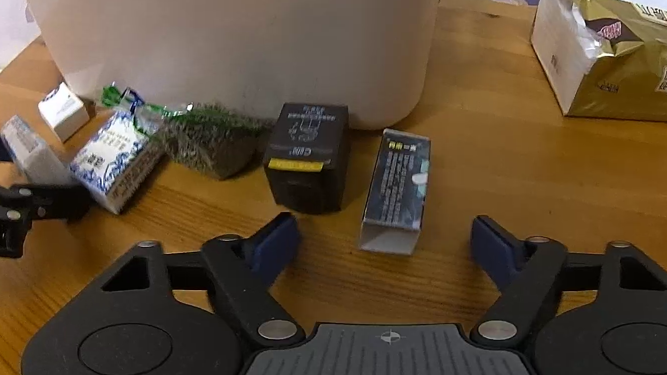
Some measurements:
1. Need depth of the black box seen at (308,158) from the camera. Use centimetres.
About 15.3 cm from the camera.
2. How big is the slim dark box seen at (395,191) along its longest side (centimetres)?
Estimated 5.6 cm.
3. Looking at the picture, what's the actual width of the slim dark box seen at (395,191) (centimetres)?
I'd put it at 2.4 cm.
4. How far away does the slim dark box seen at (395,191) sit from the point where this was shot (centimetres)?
15.4 cm or so.
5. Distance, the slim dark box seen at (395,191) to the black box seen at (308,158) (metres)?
0.039 m or so.
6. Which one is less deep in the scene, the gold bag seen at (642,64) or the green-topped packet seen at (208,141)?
The green-topped packet.
